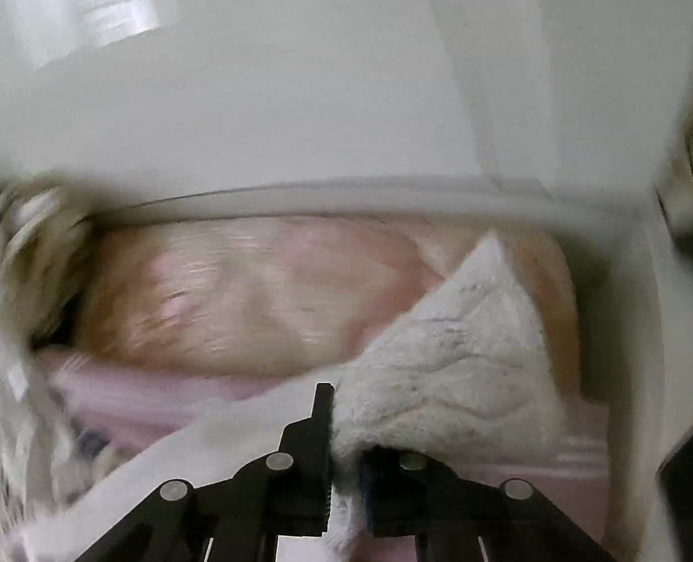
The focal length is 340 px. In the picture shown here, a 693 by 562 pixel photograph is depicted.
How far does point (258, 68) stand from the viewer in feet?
0.541

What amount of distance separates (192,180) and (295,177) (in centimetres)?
9.1

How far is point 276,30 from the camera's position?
0.469 feet

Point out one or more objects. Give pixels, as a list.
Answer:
- sweater (458, 351)

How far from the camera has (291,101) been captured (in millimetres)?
184

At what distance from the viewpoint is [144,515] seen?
0.162 ft

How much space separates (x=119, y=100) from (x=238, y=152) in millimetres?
106

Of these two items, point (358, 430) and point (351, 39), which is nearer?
point (358, 430)

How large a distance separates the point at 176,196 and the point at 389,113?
20.0 cm

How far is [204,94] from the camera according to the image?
0.597ft

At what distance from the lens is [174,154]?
0.230m

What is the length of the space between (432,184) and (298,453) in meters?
0.193

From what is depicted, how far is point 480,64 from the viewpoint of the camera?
0.141 meters

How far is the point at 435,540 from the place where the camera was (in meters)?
0.048

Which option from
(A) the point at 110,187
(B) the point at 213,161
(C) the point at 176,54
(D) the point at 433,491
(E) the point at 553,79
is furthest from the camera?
(A) the point at 110,187

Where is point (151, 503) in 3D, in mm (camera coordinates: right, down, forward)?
(-42, 47, 53)

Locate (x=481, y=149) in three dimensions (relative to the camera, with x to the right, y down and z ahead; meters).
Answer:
(0.083, -0.082, 0.187)

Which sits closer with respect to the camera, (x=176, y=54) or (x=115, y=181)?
(x=176, y=54)
